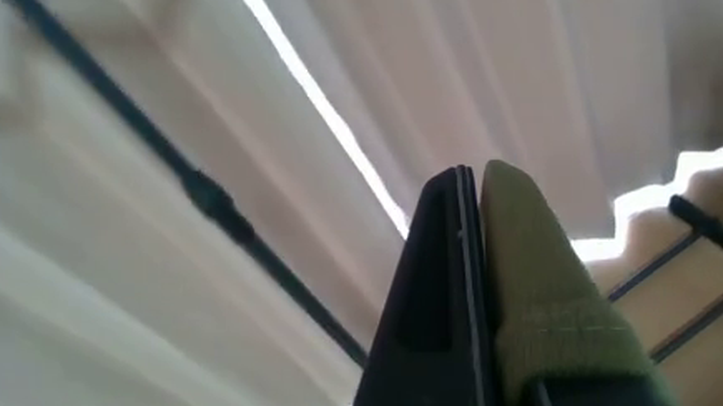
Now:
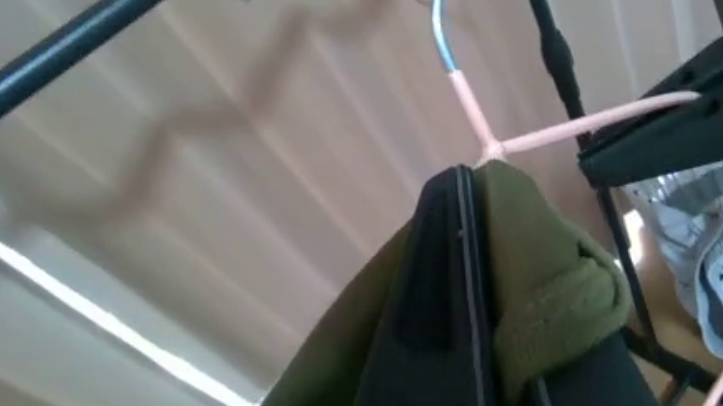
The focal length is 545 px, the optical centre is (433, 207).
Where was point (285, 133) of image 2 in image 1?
out of view
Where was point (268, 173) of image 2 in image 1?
out of view
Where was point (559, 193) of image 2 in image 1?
[683, 68]
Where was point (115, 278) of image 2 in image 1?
out of view
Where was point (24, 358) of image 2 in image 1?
[202, 62]
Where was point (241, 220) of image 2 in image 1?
out of view
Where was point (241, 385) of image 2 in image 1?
[366, 148]
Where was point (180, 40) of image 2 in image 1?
out of view
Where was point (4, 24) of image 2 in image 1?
out of view
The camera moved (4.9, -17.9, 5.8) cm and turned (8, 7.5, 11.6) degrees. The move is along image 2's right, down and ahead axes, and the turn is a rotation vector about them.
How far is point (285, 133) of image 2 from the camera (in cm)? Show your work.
In image 1: out of view, so can't triangulate
Depth ≈ 70.1 cm
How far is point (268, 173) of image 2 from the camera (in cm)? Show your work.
In image 1: out of view, so can't triangulate
Depth ≈ 69.3 cm
